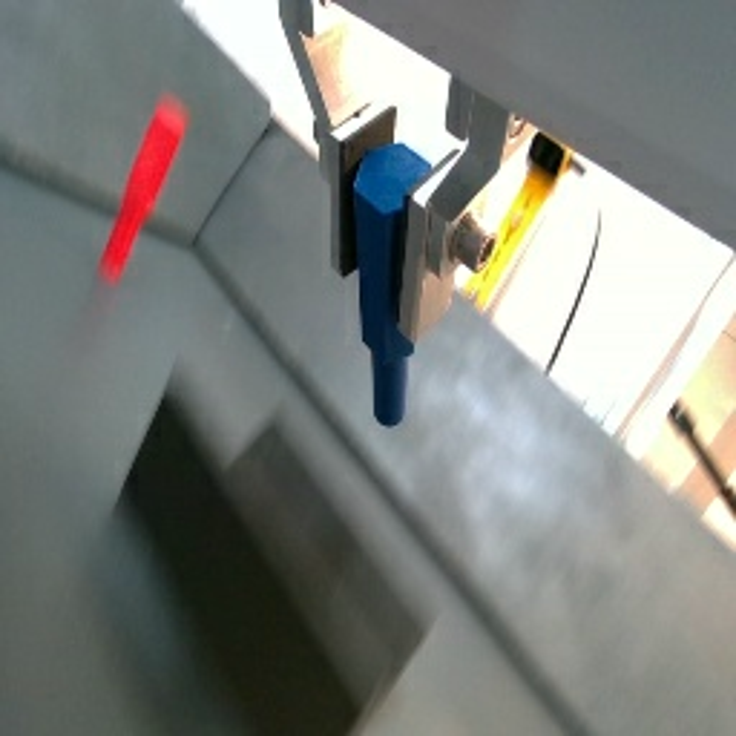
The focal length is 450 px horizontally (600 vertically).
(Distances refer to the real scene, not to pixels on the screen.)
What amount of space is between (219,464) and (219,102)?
0.48 meters

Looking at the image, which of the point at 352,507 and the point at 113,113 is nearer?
the point at 352,507

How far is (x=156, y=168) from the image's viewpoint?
1.032 feet

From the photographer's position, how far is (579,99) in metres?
0.06

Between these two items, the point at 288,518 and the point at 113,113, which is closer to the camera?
the point at 288,518

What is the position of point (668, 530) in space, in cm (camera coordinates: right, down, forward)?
(26.2, 10.1, 37.7)

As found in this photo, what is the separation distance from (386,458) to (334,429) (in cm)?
5.2

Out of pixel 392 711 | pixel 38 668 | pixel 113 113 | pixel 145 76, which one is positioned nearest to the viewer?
pixel 38 668

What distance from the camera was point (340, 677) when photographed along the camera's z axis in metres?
0.14

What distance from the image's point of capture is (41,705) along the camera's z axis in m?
0.13

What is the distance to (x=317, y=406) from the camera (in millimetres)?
427

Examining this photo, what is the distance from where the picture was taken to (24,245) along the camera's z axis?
28.6 cm

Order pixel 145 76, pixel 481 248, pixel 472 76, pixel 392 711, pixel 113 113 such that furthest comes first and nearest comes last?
pixel 145 76 → pixel 113 113 → pixel 392 711 → pixel 481 248 → pixel 472 76

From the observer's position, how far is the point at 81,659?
0.464ft

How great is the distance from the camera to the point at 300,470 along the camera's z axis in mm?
244

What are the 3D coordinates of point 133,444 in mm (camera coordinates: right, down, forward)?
(-114, 28, 226)

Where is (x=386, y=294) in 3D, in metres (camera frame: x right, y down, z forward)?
(0.008, -0.017, 0.136)

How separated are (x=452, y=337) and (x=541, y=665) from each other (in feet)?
0.78

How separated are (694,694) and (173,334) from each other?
430 mm

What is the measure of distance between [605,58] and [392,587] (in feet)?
0.64

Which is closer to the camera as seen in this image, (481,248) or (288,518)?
(481,248)

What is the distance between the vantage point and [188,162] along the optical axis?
501mm

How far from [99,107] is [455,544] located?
429 millimetres
